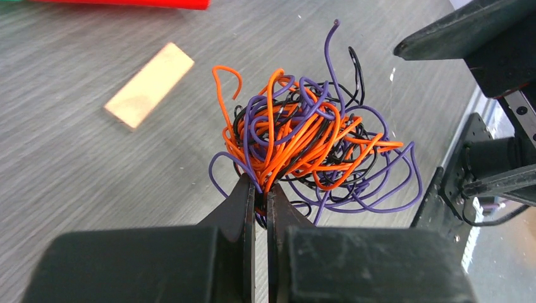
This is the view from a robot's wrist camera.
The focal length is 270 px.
* **the small tan wooden block measured width:** 1in
